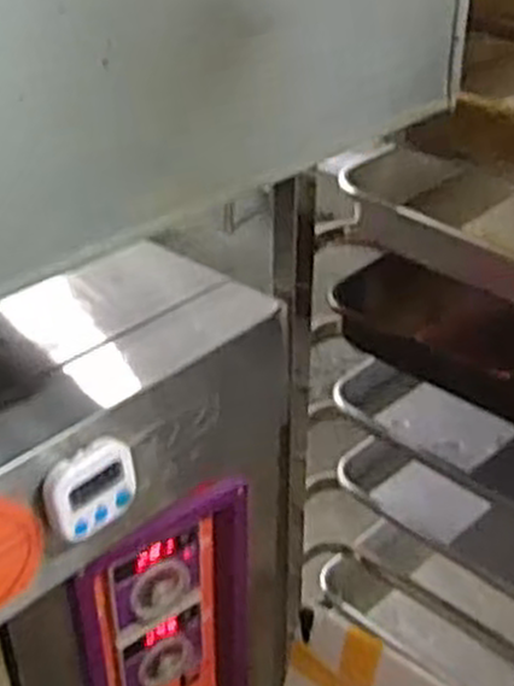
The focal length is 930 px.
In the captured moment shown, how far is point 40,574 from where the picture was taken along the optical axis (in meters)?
0.672

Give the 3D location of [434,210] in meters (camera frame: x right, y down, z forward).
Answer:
(0.157, -0.116, 0.822)

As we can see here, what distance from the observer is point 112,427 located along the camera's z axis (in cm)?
65.5

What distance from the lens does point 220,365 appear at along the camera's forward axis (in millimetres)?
721

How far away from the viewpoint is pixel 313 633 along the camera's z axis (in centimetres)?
97.6

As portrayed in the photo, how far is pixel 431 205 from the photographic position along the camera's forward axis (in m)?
0.821

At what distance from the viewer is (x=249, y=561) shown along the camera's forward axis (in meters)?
0.899

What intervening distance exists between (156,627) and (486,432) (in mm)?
368

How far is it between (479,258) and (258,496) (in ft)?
1.099

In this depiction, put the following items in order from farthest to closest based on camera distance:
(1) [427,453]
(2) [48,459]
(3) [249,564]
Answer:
1. (3) [249,564]
2. (1) [427,453]
3. (2) [48,459]

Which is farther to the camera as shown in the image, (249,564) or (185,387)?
(249,564)

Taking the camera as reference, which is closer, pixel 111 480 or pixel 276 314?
pixel 111 480

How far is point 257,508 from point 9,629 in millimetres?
258

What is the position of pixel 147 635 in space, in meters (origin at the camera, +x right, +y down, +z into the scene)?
(-0.106, 0.286, 0.886)

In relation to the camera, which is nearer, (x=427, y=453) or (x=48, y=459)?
(x=48, y=459)

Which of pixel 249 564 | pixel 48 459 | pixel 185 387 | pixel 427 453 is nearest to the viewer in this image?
pixel 48 459

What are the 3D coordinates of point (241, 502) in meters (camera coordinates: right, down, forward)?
(-0.014, 0.147, 0.842)

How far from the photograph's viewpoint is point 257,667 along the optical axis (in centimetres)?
105.1

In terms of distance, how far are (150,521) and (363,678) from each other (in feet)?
1.125

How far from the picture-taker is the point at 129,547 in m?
0.777

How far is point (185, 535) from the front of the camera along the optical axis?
0.838 meters

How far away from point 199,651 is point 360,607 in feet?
0.684

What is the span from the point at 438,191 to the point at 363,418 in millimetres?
214
